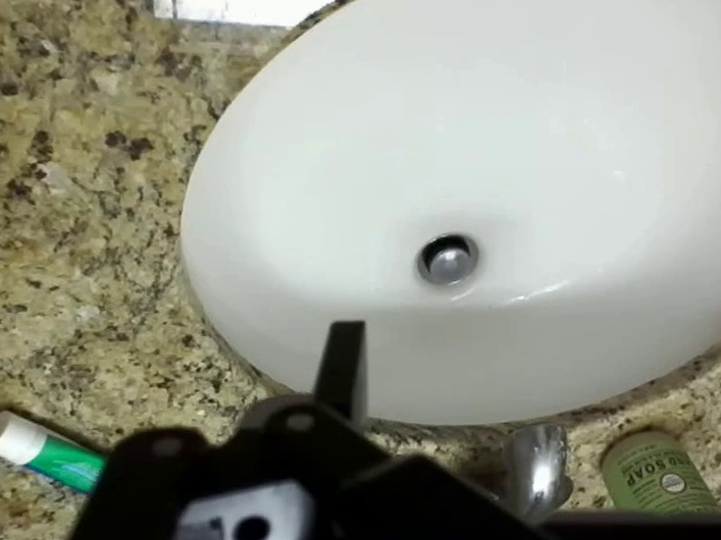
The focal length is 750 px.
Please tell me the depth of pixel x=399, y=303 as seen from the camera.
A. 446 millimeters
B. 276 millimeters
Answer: A. 446 millimeters
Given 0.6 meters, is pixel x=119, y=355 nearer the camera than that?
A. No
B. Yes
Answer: B. Yes
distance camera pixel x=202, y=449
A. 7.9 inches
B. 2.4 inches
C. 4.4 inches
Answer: C. 4.4 inches
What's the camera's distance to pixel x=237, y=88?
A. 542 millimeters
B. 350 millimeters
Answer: B. 350 millimeters
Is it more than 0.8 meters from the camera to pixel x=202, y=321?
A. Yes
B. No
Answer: B. No
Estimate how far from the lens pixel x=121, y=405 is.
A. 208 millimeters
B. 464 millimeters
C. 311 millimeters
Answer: B. 464 millimeters
